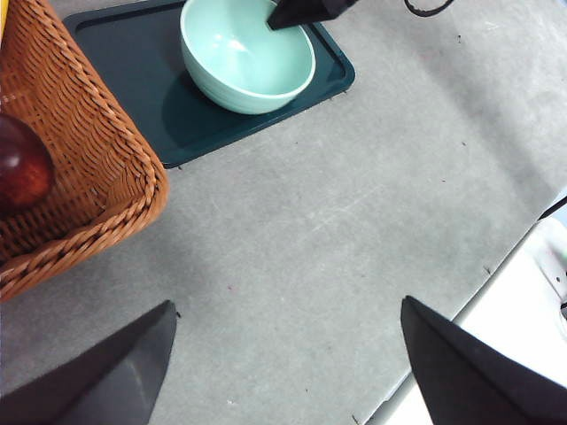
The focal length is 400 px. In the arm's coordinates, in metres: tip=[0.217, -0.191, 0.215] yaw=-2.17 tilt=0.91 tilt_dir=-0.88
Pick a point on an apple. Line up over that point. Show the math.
Apple: pixel (27, 164)
Spot straight below the gripper: (201, 382)
Gap right in the image ≈ -0.124 m
Gap up in the image ≈ 0.107 m
Image right, in the arm's axes = (cos(yaw), sin(yaw)) = (cos(-2.17), sin(-2.17)) = (-0.564, -0.826)
Image up, in the arm's axes = (-sin(yaw), cos(yaw)) = (0.826, -0.564)
Move = gap right * image right + gap up * image up = -0.124 * (-0.564, -0.826) + 0.107 * (0.826, -0.564) = (0.158, 0.042) m
Target = tip + move = (0.217, -0.191) + (0.158, 0.042) = (0.375, -0.149) m
Distance to move = sqrt(0.158^2 + 0.042^2) = 0.163 m
Lined up before moving (within 0.02 m)? 0.163 >= 0.02, so no
